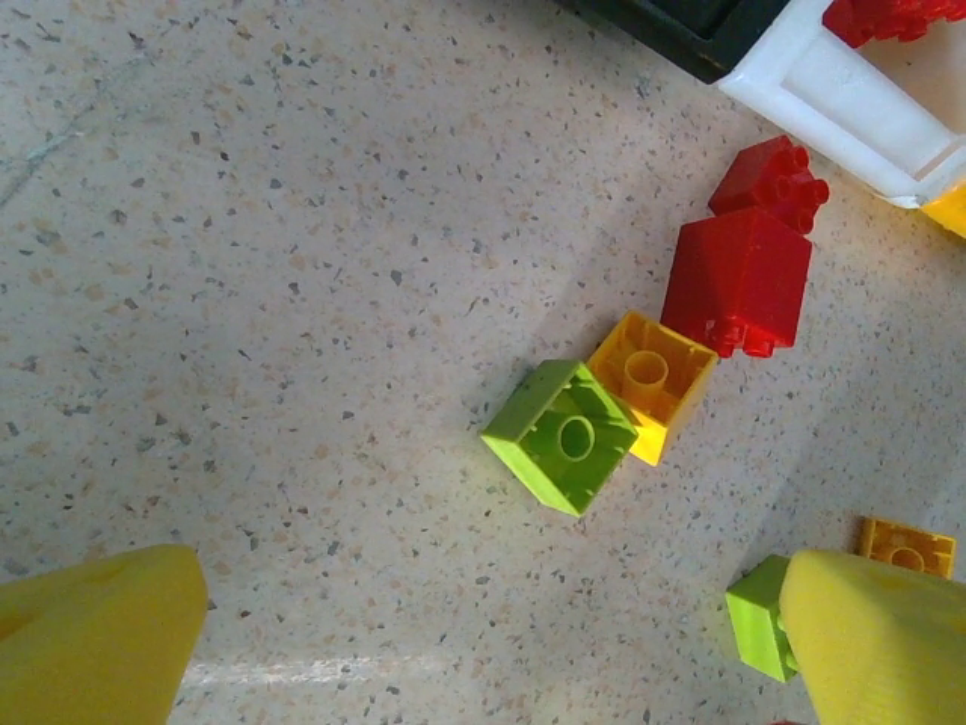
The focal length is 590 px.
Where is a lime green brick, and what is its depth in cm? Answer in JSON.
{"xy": [562, 435], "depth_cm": 16.9}
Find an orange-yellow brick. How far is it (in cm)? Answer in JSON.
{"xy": [652, 382], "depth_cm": 18.4}
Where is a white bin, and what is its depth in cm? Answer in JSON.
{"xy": [846, 98], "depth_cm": 19.7}
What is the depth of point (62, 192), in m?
0.127
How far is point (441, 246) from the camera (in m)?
0.169
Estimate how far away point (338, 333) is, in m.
0.155
